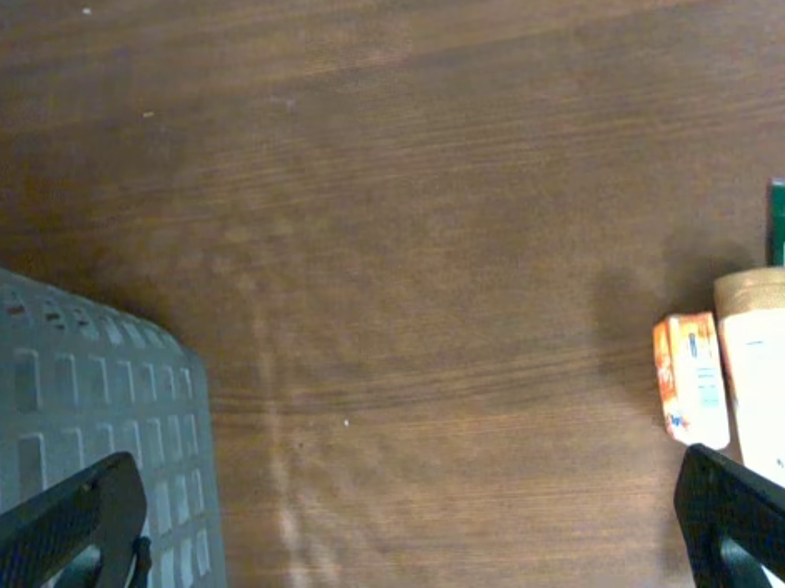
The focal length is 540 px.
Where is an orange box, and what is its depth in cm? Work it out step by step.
Pixel: (684, 335)
Edge pixels: (658, 387), (723, 378)
Apparent size = √((723 − 658)² + (387 − 378)²) = 66 px
Real size ≈ 4.0 cm
Distance from the camera = focal length × real size ÷ apparent size = 540 × 4.0 ÷ 66 = 32.7 cm
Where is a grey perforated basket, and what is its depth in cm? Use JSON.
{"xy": [35, 380], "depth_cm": 22.2}
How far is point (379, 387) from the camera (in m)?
0.389
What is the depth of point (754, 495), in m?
0.077
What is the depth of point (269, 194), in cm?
42.9
